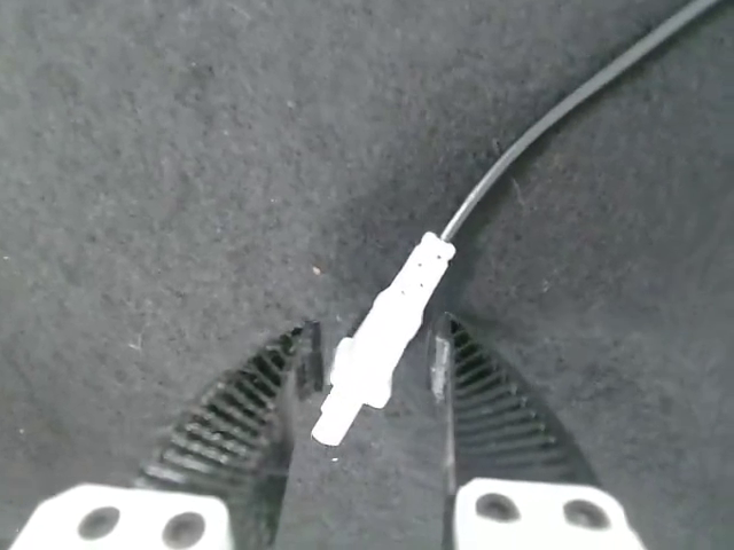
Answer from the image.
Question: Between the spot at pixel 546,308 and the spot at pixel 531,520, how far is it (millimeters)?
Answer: around 57 mm

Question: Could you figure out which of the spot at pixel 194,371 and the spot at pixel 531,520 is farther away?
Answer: the spot at pixel 194,371

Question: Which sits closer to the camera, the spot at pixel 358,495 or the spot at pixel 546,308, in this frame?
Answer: the spot at pixel 546,308

